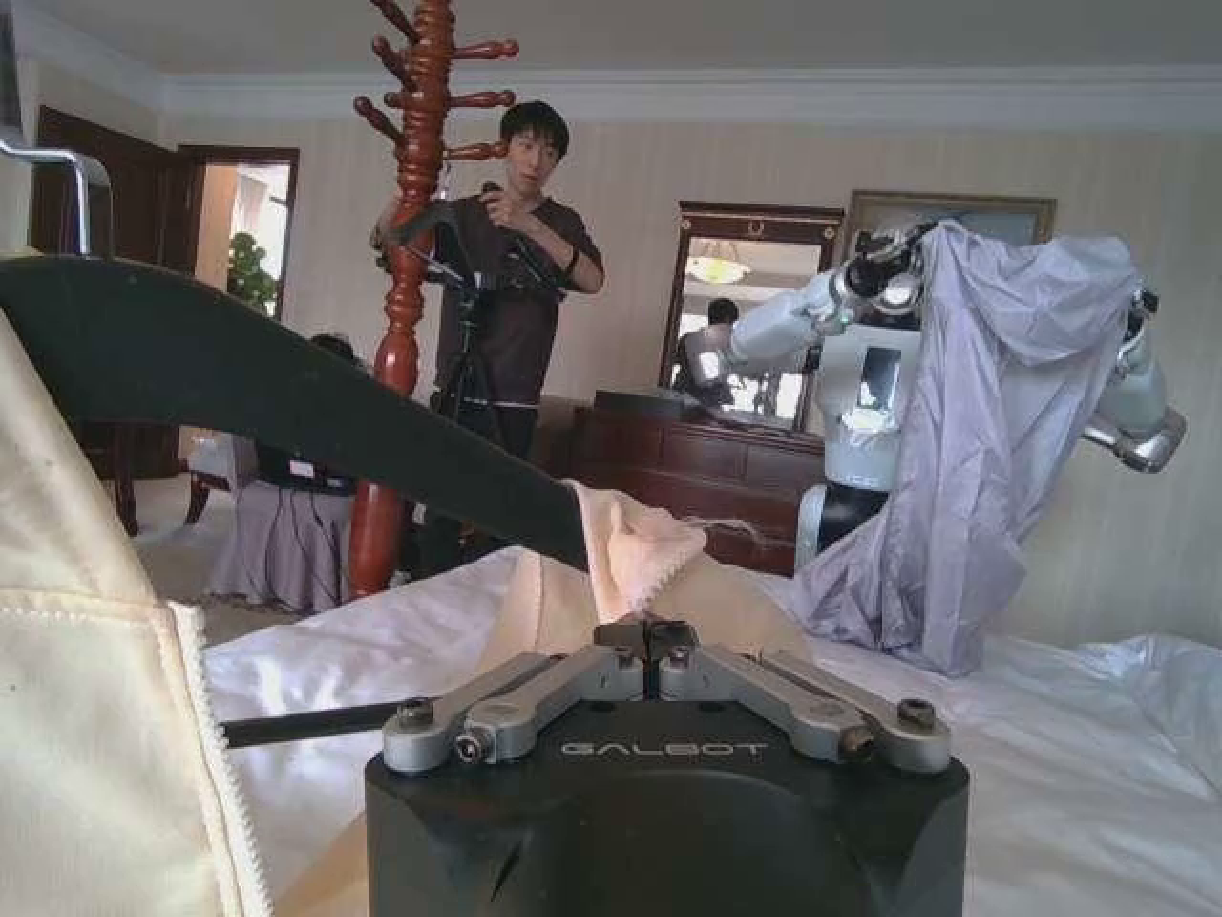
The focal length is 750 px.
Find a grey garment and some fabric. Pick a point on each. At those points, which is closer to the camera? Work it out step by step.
Grey garment: at (1024, 323), depth ≈ 94.2 cm
Fabric: at (520, 316), depth ≈ 224.1 cm
Depths: 94.2 < 224.1
Answer: grey garment
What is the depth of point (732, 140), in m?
3.514
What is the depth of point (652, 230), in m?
3.655
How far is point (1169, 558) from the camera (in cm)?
297.0
